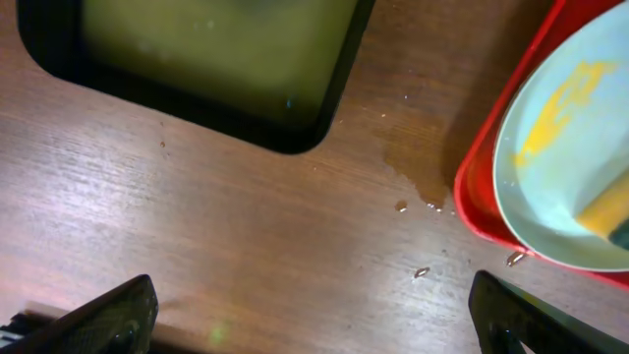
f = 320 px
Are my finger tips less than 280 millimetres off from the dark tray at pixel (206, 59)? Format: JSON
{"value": true}
